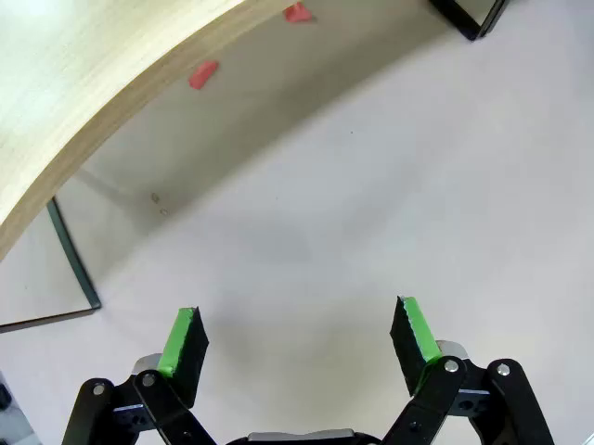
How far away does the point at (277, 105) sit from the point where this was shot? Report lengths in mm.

246 mm

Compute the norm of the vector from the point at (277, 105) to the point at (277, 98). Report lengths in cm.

0.6 cm

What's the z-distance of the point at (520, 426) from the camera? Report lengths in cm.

6.4 cm

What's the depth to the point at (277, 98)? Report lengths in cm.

24.6 cm

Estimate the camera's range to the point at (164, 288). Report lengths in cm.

24.6 cm

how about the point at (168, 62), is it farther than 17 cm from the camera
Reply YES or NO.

NO

